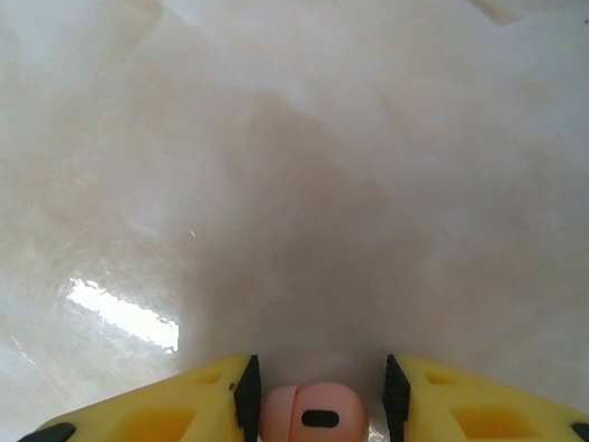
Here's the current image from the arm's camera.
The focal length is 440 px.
From fingertips to the salmon-pink earbud, what's the distance? Give it in centimetres.
Looks like 1.0 centimetres.
